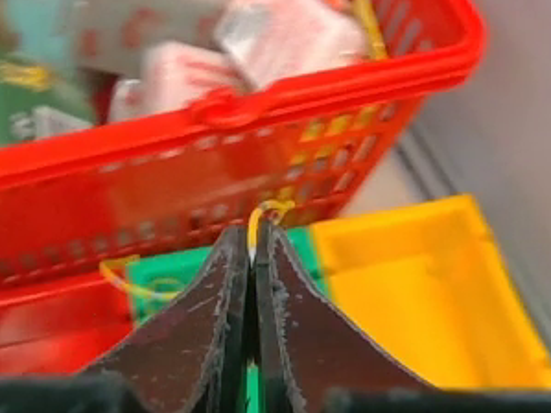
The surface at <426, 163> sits 0.656 m from the camera.
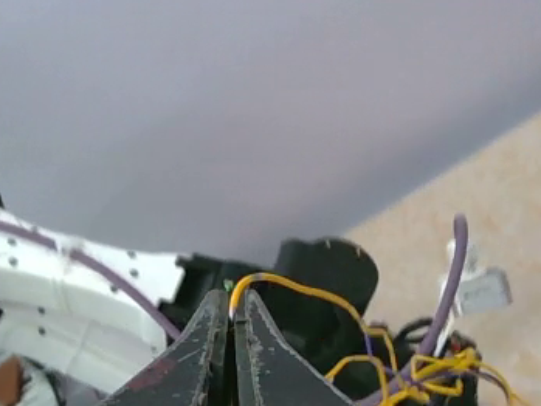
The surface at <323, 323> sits 0.410 m from the camera.
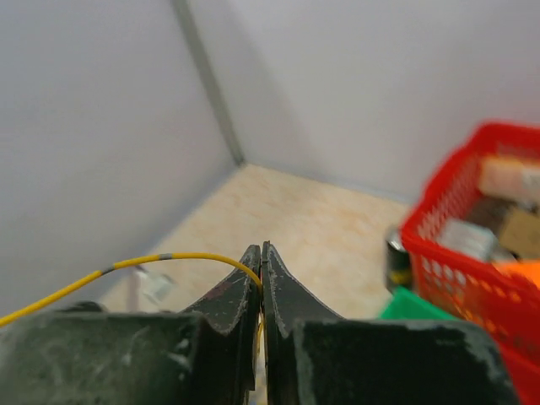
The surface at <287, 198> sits 0.927 m from the camera.
